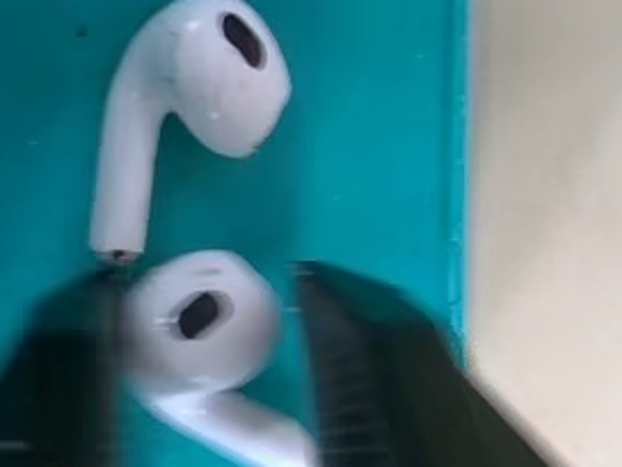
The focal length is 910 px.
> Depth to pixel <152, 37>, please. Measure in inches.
About 4.1 inches from the camera.
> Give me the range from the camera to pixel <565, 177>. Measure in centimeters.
About 13.4 centimeters from the camera.
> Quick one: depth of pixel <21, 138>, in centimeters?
10.9 centimeters, roughly.
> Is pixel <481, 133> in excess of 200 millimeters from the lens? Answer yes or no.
No.
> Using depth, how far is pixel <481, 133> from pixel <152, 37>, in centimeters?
About 4.9 centimeters apart.
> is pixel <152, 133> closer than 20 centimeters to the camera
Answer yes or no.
Yes.
